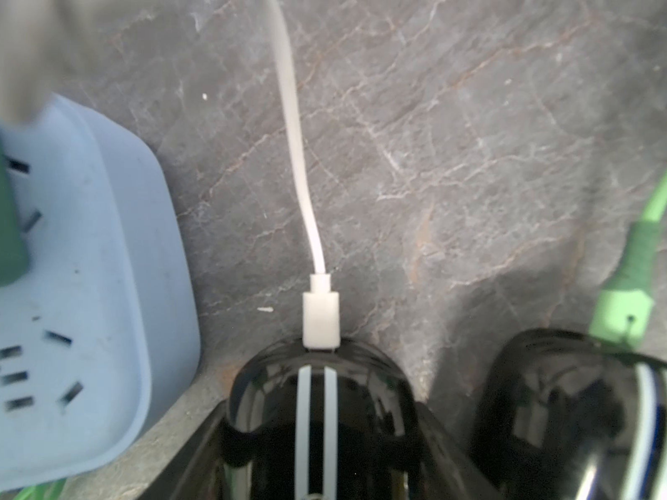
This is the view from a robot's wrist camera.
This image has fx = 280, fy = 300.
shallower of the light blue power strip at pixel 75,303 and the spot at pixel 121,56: the light blue power strip at pixel 75,303
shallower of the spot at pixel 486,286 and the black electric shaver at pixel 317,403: the black electric shaver at pixel 317,403
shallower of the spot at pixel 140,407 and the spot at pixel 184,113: the spot at pixel 140,407
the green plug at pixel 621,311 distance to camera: 7.7 centimetres
